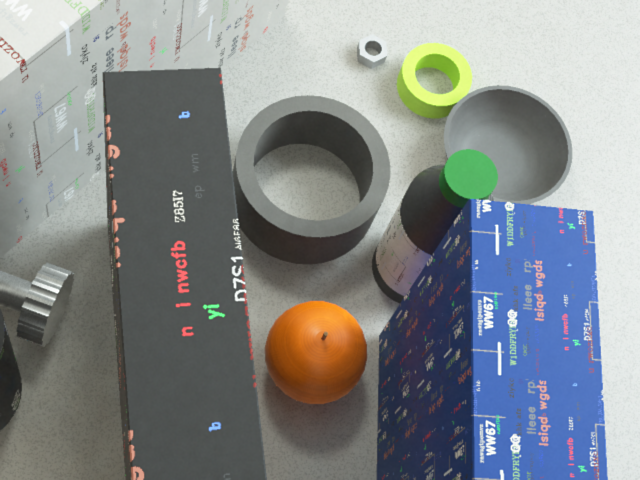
How far from the camera would you say the bowl at (513,140) is? -> roughly 32.8 inches
Depth estimate for the surface at (306,366), please. -> roughly 27.5 inches
How much farther from the viewer is the surface at (62,258) than the surface at (192,131)? -> roughly 6.7 inches
Given the nut at (375,45) and the surface at (155,161), return the one farther from the camera. -> the nut at (375,45)
depth of the surface at (380,356) -> roughly 29.8 inches
Compute the norm of the vector from the surface at (588,278) to the nut at (375,45). -> roughly 13.1 inches
Estimate the camera's range to the surface at (18,201). -> roughly 27.8 inches
